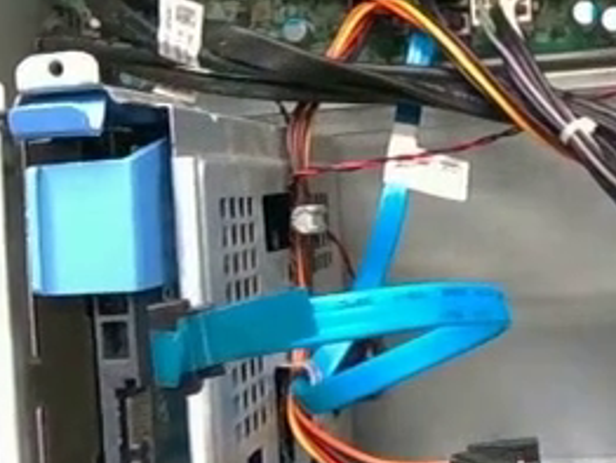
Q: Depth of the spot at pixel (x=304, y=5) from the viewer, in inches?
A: The camera is 12.7 inches from the spot at pixel (x=304, y=5).
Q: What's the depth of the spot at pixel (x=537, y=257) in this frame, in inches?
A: 12.8 inches from the camera.
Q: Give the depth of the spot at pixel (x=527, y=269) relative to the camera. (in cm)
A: Maybe 32.6 centimeters.
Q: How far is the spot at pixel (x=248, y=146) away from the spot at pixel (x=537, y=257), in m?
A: About 0.131 meters.
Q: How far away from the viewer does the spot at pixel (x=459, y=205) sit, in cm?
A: It's 33.0 centimeters away.
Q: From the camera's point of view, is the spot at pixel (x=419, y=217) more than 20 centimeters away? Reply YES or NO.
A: YES
